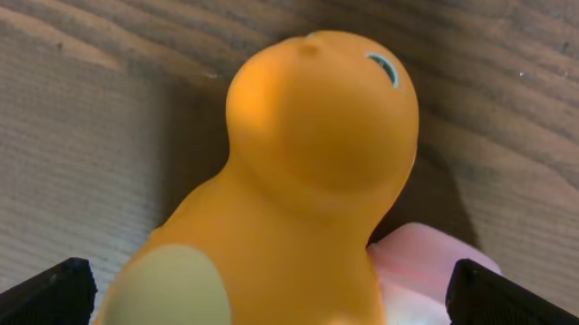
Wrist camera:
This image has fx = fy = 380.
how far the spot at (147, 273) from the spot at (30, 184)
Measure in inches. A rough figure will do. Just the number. 4
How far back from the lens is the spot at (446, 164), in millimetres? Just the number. 170
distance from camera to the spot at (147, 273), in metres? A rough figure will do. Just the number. 0.10
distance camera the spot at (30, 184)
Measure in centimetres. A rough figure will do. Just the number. 15
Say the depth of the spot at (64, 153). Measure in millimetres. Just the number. 156
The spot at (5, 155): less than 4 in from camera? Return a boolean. false
